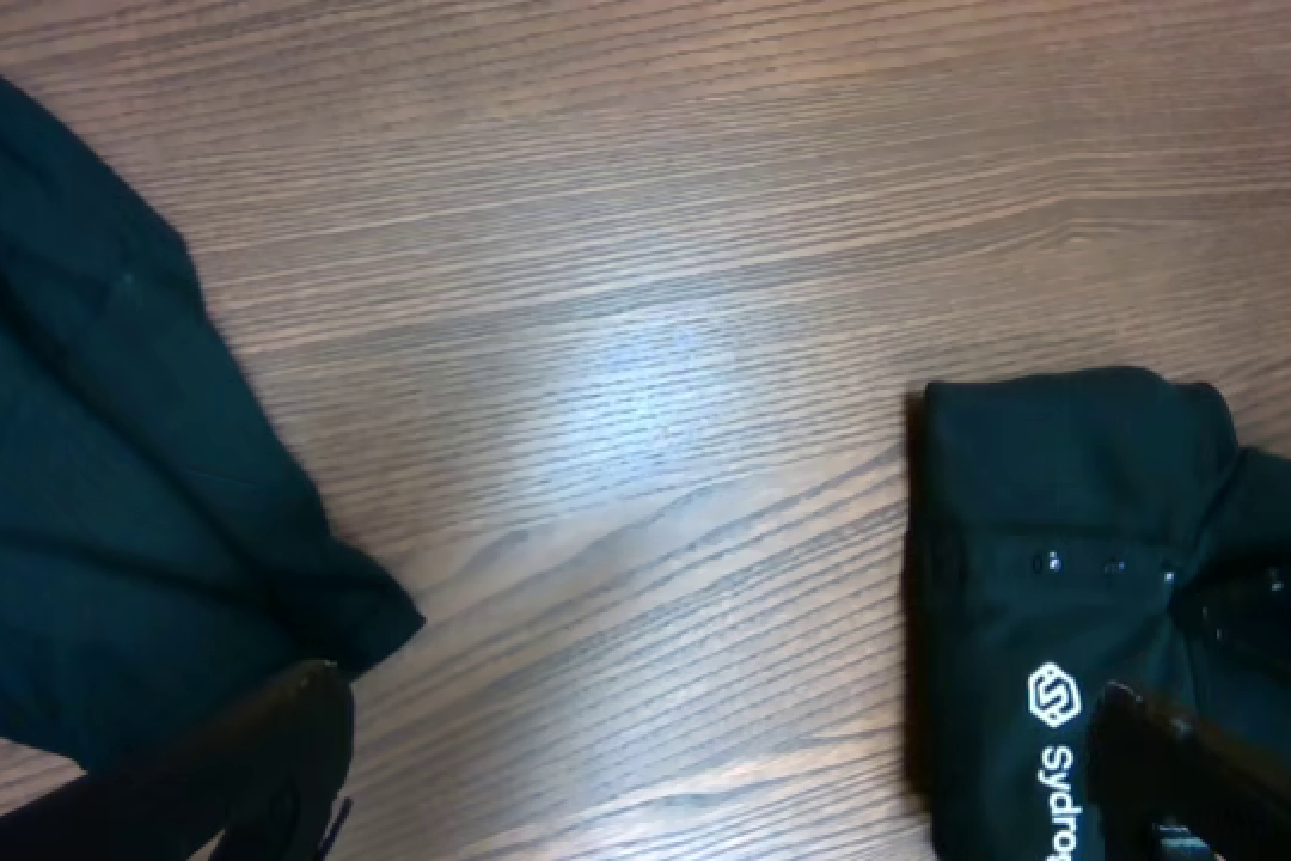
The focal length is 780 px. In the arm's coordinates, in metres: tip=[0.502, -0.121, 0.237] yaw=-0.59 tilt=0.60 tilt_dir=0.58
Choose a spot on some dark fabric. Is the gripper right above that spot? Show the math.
Dark fabric: pixel (161, 577)
Where the gripper would land: (574, 560)
Offset right in the image: about -0.149 m
Offset up in the image: about -0.004 m
Image right, in the arm's axes = (cos(yaw), sin(yaw)) = (cos(-0.59), sin(-0.59)) = (0.831, -0.556)
Image up, in the arm's axes = (-sin(yaw), cos(yaw)) = (0.556, 0.831)
Move = offset right * image right + offset up * image up = -0.149 * (0.831, -0.556) + (-0.004) * (0.556, 0.831) = (-0.126, 0.080) m
New position = tip + move = (0.502, -0.121) + (-0.126, 0.080) = (0.376, -0.041) m
Length of the move = sqrt((-0.126)^2 + 0.080^2) = 0.149 m
Lined up (within 0.02 m)? 0.149 >= 0.02, so no
